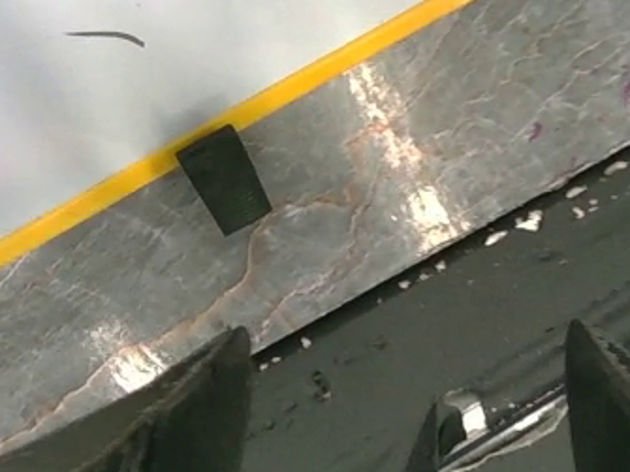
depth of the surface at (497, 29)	19.6 cm
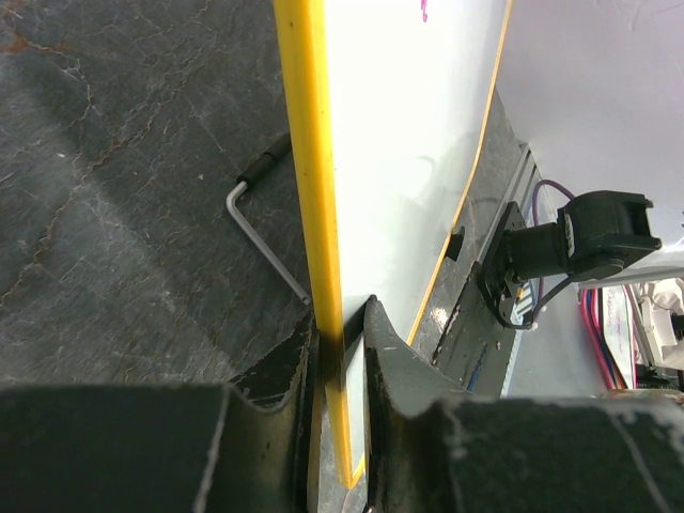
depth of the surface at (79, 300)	16.3 cm
